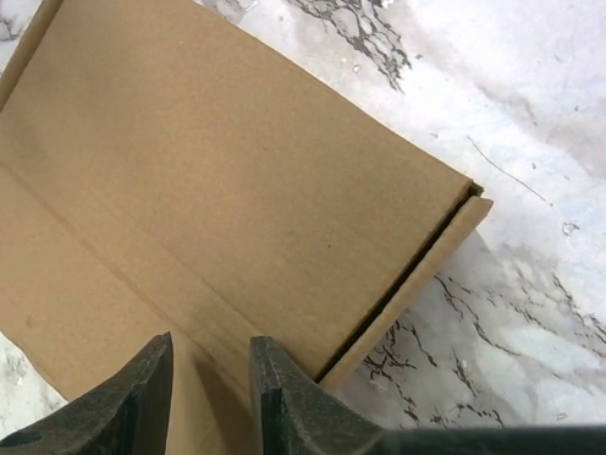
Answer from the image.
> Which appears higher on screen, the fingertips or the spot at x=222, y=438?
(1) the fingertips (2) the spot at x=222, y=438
(1) the fingertips
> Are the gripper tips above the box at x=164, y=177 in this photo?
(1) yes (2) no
(2) no
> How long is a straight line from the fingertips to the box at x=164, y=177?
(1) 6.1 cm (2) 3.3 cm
(1) 6.1 cm
